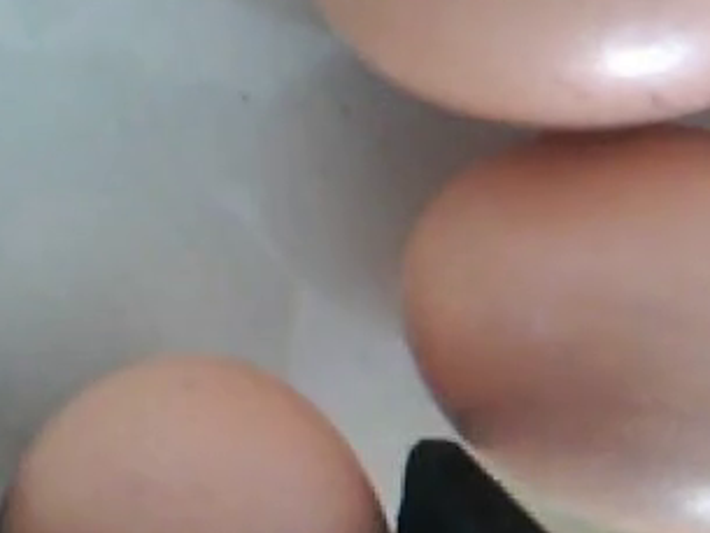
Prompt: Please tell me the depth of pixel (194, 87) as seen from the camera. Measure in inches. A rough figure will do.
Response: 5 inches

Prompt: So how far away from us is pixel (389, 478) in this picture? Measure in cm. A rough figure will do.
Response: 15 centimeters

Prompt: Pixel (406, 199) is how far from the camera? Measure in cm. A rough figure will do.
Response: 14 centimeters

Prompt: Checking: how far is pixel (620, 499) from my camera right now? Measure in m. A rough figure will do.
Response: 0.11 meters

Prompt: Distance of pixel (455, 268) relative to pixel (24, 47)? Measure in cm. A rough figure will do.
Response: 5 centimeters

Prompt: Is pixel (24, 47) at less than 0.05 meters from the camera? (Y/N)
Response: N

